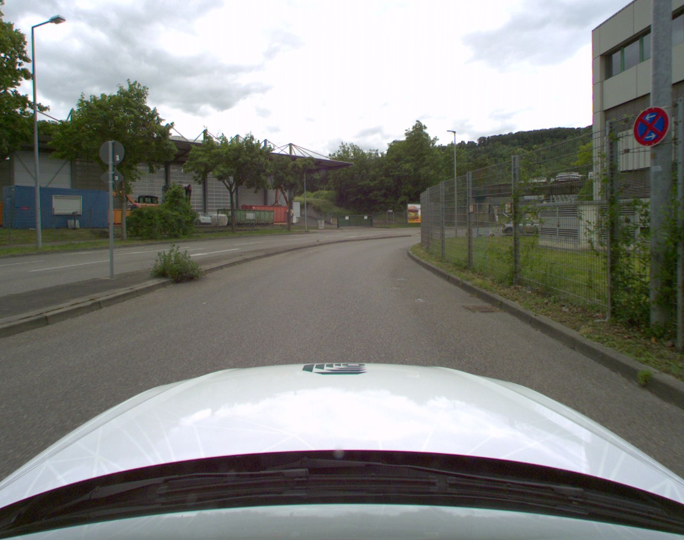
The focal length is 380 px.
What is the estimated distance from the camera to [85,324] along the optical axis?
5.66 m

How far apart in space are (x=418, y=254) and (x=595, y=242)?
945 centimetres

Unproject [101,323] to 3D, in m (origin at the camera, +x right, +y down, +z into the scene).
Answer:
(-3.63, 0.78, 5.78)

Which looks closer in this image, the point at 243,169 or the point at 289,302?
the point at 289,302

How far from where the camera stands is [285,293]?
310 inches

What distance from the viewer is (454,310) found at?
21.2 ft

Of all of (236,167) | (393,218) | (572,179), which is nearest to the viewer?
(572,179)

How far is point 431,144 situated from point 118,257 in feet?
184

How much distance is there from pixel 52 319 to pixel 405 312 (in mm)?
5428

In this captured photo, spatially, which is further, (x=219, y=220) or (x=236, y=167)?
(x=219, y=220)

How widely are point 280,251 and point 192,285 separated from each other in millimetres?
7966

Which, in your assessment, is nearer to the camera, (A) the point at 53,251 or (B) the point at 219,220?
(A) the point at 53,251

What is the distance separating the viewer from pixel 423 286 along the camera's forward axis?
28.7 feet

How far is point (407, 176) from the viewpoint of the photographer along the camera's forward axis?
61005 mm

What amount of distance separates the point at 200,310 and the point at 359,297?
297 cm

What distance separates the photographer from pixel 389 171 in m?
63.3

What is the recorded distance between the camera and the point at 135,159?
23673mm

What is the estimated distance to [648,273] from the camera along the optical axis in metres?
7.80

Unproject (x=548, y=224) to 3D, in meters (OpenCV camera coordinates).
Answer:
(3.29, -0.73, 6.15)

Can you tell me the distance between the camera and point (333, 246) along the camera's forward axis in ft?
68.8

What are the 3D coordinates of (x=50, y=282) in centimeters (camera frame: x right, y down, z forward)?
(-737, 31, 952)

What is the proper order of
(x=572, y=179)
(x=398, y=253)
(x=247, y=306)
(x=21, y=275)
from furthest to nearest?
1. (x=398, y=253)
2. (x=21, y=275)
3. (x=247, y=306)
4. (x=572, y=179)

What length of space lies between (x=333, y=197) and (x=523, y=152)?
7155 cm
